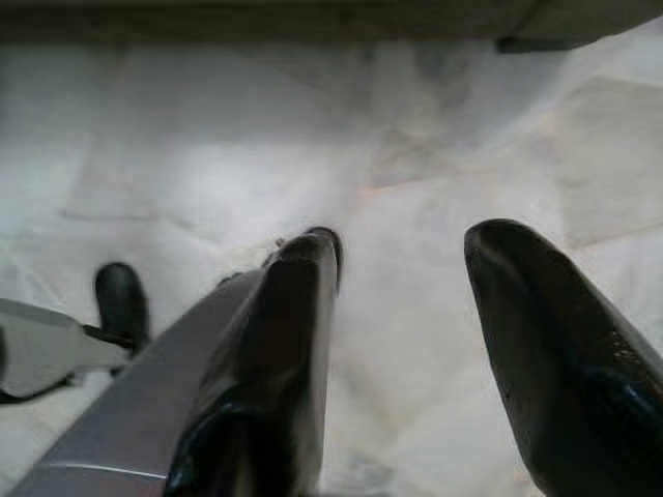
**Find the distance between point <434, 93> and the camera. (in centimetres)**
60.3 cm

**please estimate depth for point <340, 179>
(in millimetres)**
609 mm

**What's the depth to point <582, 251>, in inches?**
24.5 in

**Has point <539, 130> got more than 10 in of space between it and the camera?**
Yes

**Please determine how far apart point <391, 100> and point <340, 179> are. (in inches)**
5.3 in

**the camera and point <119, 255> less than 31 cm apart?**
No

